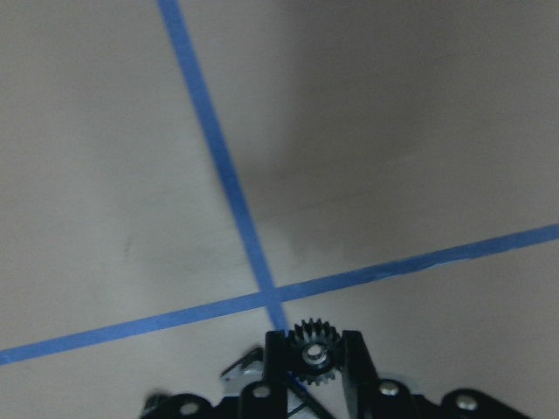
From this vantage point, how far off is the small black toothed gear seen at x=313, y=340 (inches)? Digits only.
Answer:
6
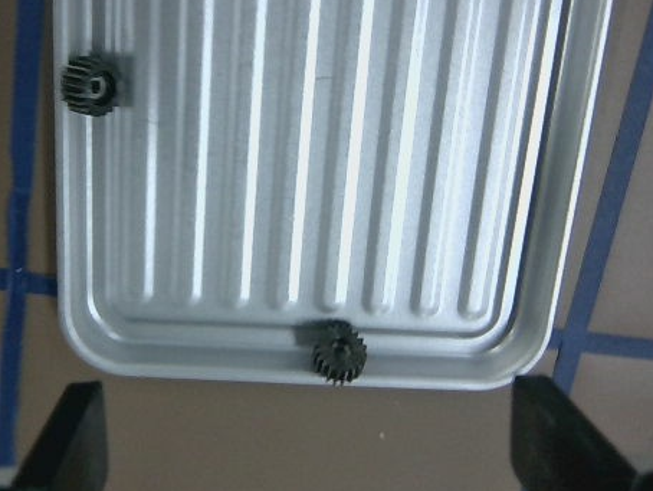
From this vantage point, how far off is the small black toothed gear seen at x=340, y=353 (inches)? Digits only.
Answer:
11
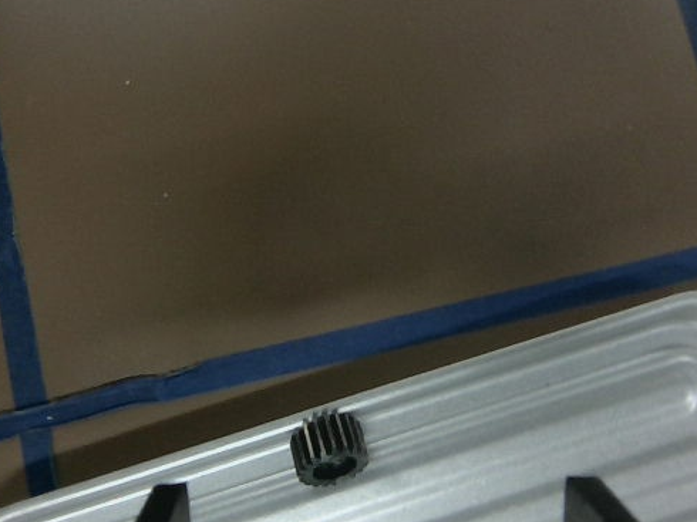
From this vantage point, how far off is the small black toothed gear seen at x=329, y=444 (inches)? Digits only.
Answer:
7
